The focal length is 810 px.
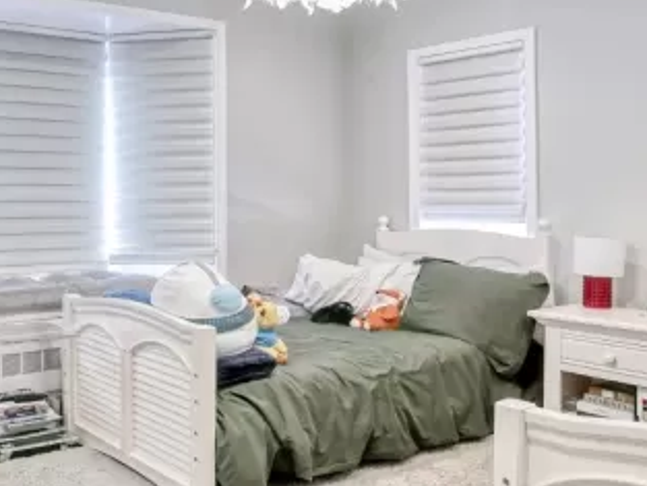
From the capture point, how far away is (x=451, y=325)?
398 cm

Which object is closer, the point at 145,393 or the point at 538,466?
the point at 538,466

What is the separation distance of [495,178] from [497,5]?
92 centimetres

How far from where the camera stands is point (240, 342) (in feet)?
10.3

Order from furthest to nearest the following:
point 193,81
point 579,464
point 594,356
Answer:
point 193,81 > point 594,356 > point 579,464

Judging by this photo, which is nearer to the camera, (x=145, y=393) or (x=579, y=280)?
(x=145, y=393)

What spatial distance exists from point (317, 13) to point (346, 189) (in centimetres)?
111

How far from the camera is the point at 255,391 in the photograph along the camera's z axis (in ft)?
9.98

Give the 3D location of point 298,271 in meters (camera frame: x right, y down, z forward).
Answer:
(-0.15, 0.16, 4.53)

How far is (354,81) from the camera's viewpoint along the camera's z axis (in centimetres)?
513

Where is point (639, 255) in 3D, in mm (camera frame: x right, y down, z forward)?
(1404, 46, 4035)

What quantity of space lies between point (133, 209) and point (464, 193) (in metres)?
1.82

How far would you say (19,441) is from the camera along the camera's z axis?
342 cm

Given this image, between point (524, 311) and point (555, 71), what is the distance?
47.8 inches

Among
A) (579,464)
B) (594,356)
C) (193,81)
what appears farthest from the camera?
(193,81)

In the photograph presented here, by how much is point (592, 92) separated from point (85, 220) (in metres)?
2.64

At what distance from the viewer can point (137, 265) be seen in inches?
174

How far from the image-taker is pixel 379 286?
14.2ft

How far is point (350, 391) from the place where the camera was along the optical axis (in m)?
3.31

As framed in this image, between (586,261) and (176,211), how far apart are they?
205 cm

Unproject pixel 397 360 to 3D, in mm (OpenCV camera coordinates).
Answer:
(294, 495, 3573)

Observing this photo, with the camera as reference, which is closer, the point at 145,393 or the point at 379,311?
the point at 145,393

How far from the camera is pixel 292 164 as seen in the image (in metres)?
4.91
